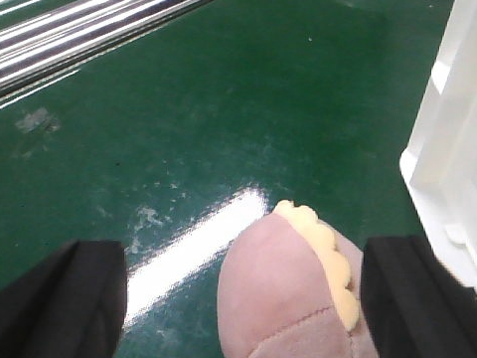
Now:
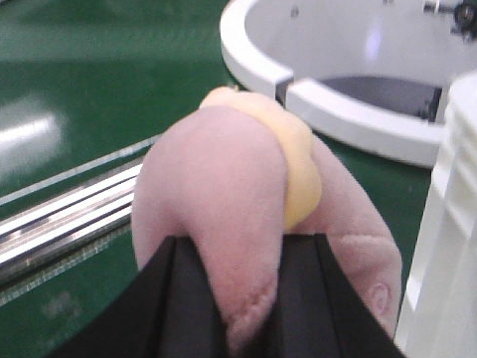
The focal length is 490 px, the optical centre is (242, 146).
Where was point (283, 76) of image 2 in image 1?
out of view
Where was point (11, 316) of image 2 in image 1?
out of view
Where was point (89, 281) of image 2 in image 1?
[69, 99]
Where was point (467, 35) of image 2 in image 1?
out of view
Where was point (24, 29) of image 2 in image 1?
out of view
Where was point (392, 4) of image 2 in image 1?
out of view
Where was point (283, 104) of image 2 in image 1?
out of view
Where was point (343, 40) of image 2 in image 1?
out of view
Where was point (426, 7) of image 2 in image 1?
out of view
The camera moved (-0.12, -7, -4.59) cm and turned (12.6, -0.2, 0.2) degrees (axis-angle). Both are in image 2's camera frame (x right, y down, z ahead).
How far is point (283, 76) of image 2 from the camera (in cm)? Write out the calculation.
Same point in image 1: out of view, so can't triangulate
Depth by eye ≈ 64.1 cm
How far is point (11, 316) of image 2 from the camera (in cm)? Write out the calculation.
Same point in image 1: out of view, so can't triangulate
Depth by eye ≈ 41.2 cm
